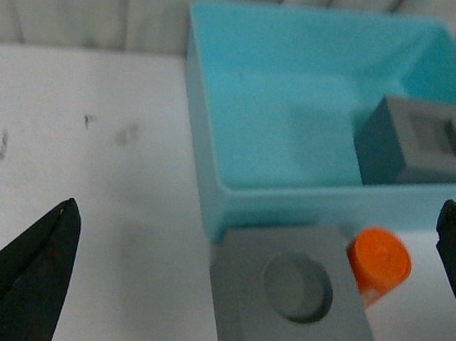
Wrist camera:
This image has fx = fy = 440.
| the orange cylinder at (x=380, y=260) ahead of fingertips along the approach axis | 0.15 meters |
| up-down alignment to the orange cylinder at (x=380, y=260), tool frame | down: 0.19 meters |
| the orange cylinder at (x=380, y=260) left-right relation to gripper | right |
